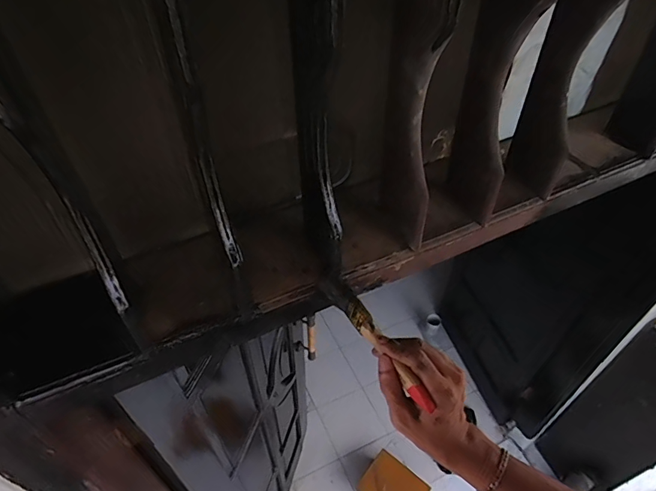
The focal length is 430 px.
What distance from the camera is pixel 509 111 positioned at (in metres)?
0.60

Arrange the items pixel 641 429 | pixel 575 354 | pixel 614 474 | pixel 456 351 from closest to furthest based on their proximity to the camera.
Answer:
1. pixel 641 429
2. pixel 614 474
3. pixel 575 354
4. pixel 456 351

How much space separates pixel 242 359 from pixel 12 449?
91.5 cm

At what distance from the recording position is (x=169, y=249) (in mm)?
503

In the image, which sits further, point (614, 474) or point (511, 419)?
point (511, 419)

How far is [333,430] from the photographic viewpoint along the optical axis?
7.721ft

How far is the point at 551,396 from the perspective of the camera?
2090 mm

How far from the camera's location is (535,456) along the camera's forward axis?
2.09 m

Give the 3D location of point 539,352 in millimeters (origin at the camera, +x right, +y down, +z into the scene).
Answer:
(1022, 517, 2066)

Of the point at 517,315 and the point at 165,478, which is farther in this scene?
the point at 517,315

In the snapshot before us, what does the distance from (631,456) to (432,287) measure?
1.16 meters

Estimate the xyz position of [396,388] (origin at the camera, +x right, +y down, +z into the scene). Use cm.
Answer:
(6.4, 13.5, 40.4)

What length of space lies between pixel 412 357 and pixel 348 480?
2049 mm

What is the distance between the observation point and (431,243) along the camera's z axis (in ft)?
1.67

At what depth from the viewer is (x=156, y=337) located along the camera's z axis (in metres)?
0.41

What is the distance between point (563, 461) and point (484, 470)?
188.5 cm

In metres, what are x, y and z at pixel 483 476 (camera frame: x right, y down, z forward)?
(0.144, 0.214, 0.396)

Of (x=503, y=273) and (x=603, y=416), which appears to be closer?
(x=603, y=416)

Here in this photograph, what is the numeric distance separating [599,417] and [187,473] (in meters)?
1.54

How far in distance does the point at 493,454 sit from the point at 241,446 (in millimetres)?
1081

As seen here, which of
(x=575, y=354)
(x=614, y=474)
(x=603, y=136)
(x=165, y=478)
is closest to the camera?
(x=603, y=136)

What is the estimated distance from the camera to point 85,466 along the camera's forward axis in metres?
0.49

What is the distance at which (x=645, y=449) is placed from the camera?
1569 millimetres
